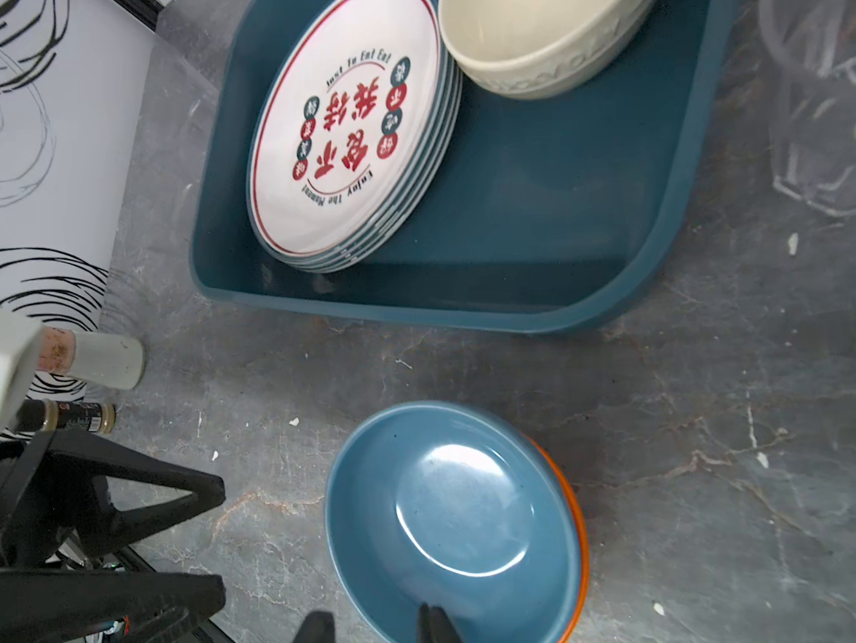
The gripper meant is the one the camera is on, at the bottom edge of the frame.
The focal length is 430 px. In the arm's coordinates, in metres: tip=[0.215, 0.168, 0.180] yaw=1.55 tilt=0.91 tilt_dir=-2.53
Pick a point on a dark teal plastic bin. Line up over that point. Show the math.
Dark teal plastic bin: at (530, 245)
Spot straight below the gripper: (540, 553)
Offset right in the image ~ -0.002 m
Offset up in the image ~ 0.158 m
Image right, in the arm's axes = (cos(yaw), sin(yaw)) = (cos(1.55), sin(1.55)) = (0.021, 1.000)
Image up, in the arm's axes = (-sin(yaw), cos(yaw)) = (-1.000, 0.021)
Move = offset right * image right + offset up * image up = -0.002 * (0.021, 1.000) + 0.158 * (-1.000, 0.021) = (-0.158, 0.001) m
Goal = tip + move = (0.215, 0.168) + (-0.158, 0.001) = (0.057, 0.169) m
Distance to move = sqrt((-0.158)**2 + 0.001**2) = 0.158 m
Lined up before the move (within 0.02 m)? 0.158 >= 0.02, so no
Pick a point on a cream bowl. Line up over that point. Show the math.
Cream bowl: at (569, 36)
Spot straight below the gripper: (540, 553)
Offset right in the image ~ 0.039 m
Offset up in the image ~ 0.212 m
Image right, in the arm's axes = (cos(yaw), sin(yaw)) = (cos(1.55), sin(1.55)) = (0.021, 1.000)
Image up, in the arm's axes = (-sin(yaw), cos(yaw)) = (-1.000, 0.021)
Move = offset right * image right + offset up * image up = 0.039 * (0.021, 1.000) + 0.212 * (-1.000, 0.021) = (-0.211, 0.043) m
Goal = tip + move = (0.215, 0.168) + (-0.211, 0.043) = (0.004, 0.211) m
Distance to move = sqrt((-0.211)**2 + 0.043**2) = 0.215 m
Lined up before the move (within 0.02 m)? 0.215 >= 0.02, so no
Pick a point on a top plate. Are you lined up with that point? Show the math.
Top plate: at (350, 100)
Spot straight below the gripper: (540, 553)
Offset right in the image ~ -0.120 m
Offset up in the image ~ 0.300 m
Image right, in the arm's axes = (cos(yaw), sin(yaw)) = (cos(1.55), sin(1.55)) = (0.021, 1.000)
Image up, in the arm's axes = (-sin(yaw), cos(yaw)) = (-1.000, 0.021)
Move = offset right * image right + offset up * image up = -0.120 * (0.021, 1.000) + 0.300 * (-1.000, 0.021) = (-0.303, -0.114) m
Goal = tip + move = (0.215, 0.168) + (-0.303, -0.114) = (-0.088, 0.054) m
Distance to move = sqrt((-0.303)**2 + (-0.114)**2) = 0.324 m
Lined up (within 0.02 m)? 0.324 >= 0.02, so no
